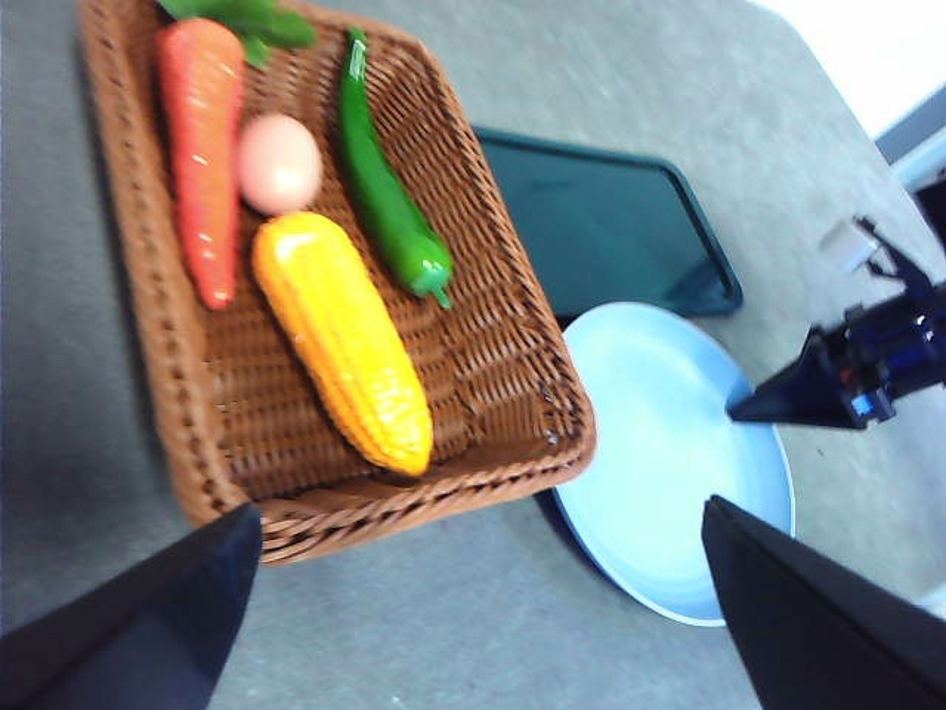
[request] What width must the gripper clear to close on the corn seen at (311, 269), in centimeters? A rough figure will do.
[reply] Approximately 4 cm
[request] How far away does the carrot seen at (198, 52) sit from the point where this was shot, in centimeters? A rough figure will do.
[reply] Approximately 32 cm
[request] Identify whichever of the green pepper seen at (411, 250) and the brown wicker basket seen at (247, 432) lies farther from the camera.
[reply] The green pepper
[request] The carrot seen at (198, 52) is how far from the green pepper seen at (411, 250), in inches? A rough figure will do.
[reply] Approximately 5 in
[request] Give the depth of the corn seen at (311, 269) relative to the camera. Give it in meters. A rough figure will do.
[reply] Approximately 0.31 m
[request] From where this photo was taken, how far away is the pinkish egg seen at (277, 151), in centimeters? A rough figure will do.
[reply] Approximately 34 cm
